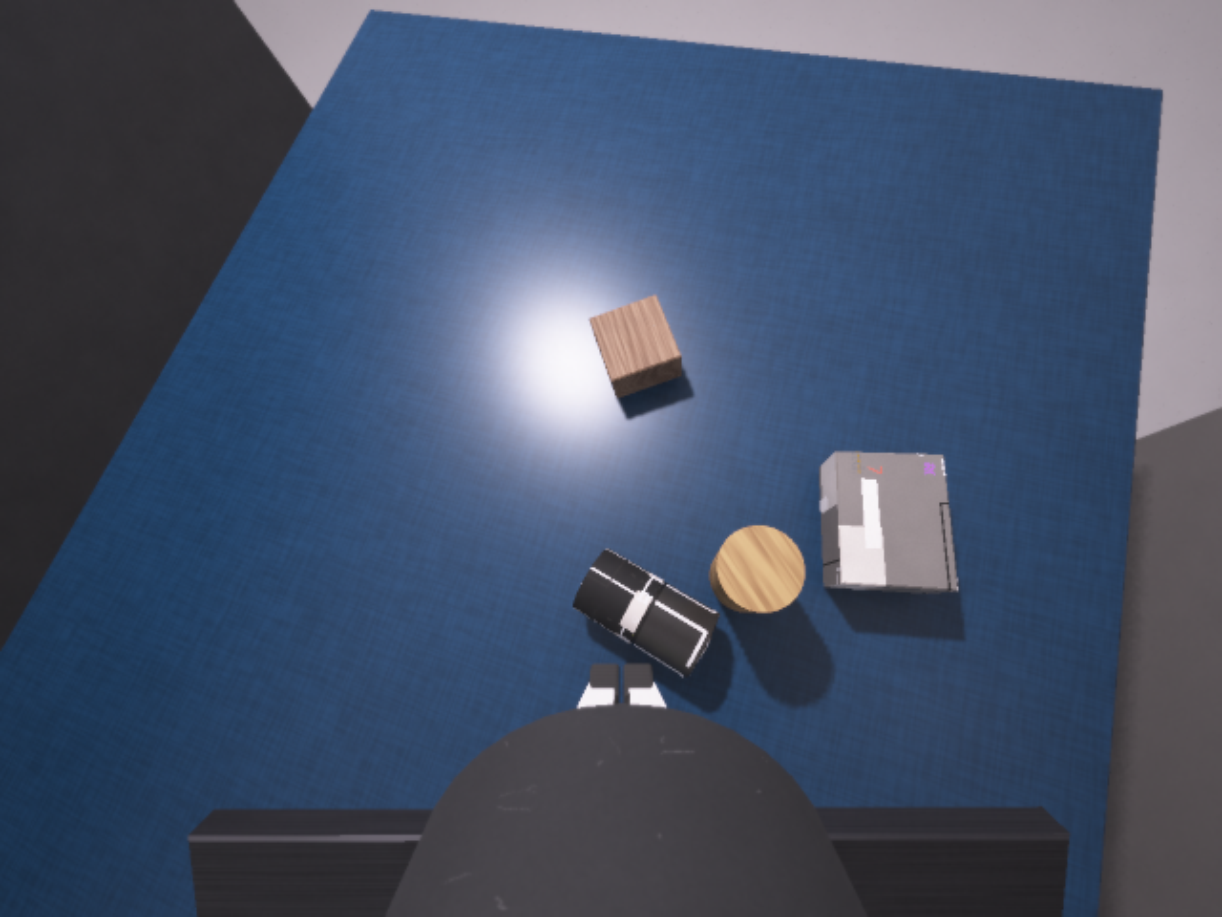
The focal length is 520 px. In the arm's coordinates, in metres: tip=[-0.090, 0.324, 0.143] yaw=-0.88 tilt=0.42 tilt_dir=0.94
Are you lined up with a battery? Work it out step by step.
Battery: at (646, 612)
Where the gripper would land: (644, 650)
Gap right in the image ≈ 0.002 m
Gap up in the image ≈ 0.017 m
Image right, in the arm's axes = (cos(yaw), sin(yaw)) = (cos(-0.88), sin(-0.88)) = (0.637, -0.771)
Image up, in the arm's axes = (-sin(yaw), cos(yaw)) = (0.771, 0.637)
Move = gap right × image right + gap up × image up = 0.002 × (0.637, -0.771) + 0.017 × (0.771, 0.637) = (0.014, 0.009) m
Target = tip + move = (-0.090, 0.324) + (0.014, 0.009) = (-0.076, 0.333) m
Length of the move = √(0.014² + 0.009²) = 0.017 m
Lined up (within 0.02 m)? 0.017 < 0.02, so yes
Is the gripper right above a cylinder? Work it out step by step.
Cylinder: at (757, 570)
Where the gripper would land: (644, 650)
Gap right in the image ≈ 0.047 m
Gap up in the image ≈ 0.032 m
Image right, in the arm's axes = (cos(yaw), sin(yaw)) = (cos(-0.88), sin(-0.88)) = (0.637, -0.771)
Image up, in the arm's axes = (-sin(yaw), cos(yaw)) = (0.771, 0.637)
Move = gap right × image right + gap up × image up = 0.047 × (0.637, -0.771) + 0.032 × (0.771, 0.637) = (0.055, -0.016) m
Target = tip + move = (-0.090, 0.324) + (0.055, -0.016) = (-0.035, 0.308) m
Length of the move = √(0.055² + (-0.016)²) = 0.057 m
Lined up (within 0.02 m)? 0.057 ≥ 0.02, so no
